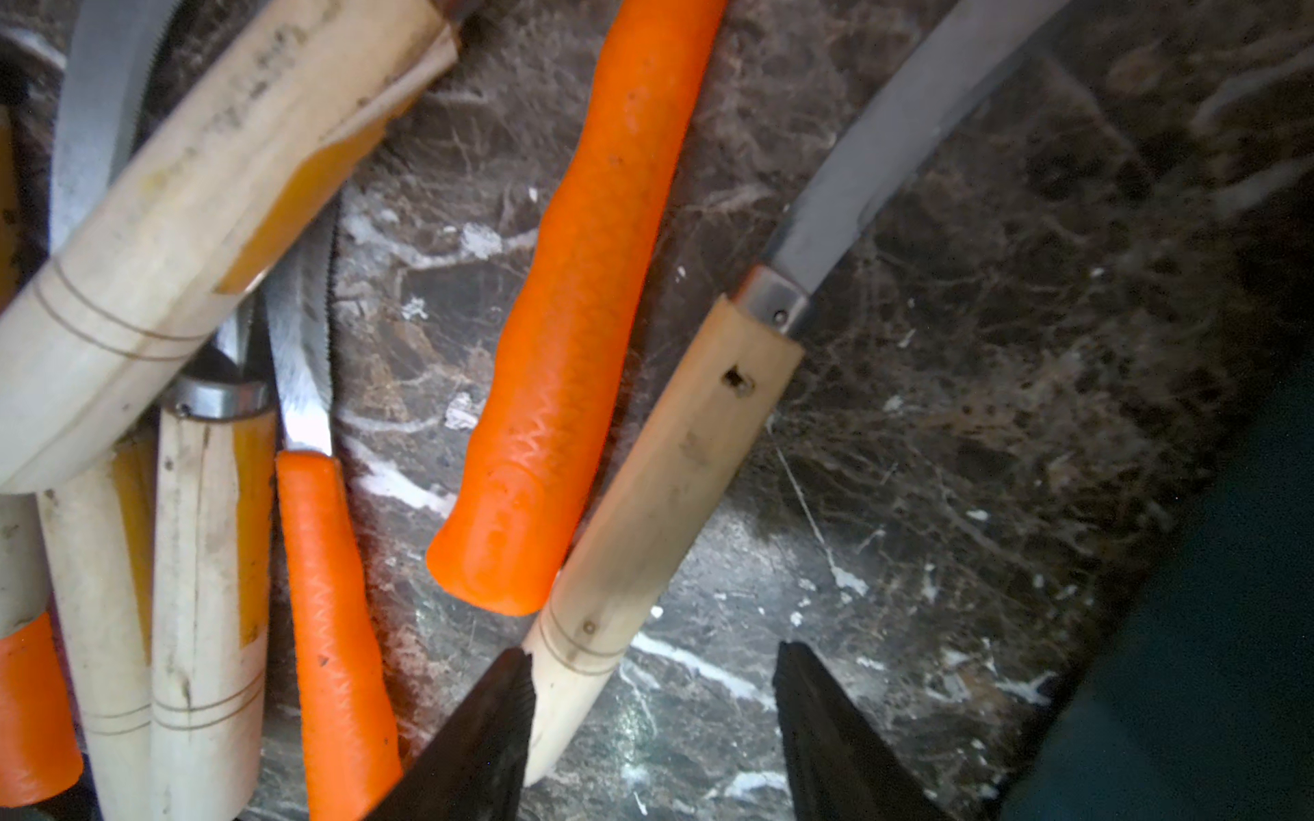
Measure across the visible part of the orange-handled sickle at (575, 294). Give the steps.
Real size ≈ 2.3 cm
Opposite edges: (527, 278), (633, 313)
Size in the image = √((633 − 527)² + (313 − 278)²) = 112 px
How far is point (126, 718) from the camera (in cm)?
13.5
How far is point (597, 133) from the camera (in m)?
0.08
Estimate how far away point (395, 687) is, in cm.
15.0
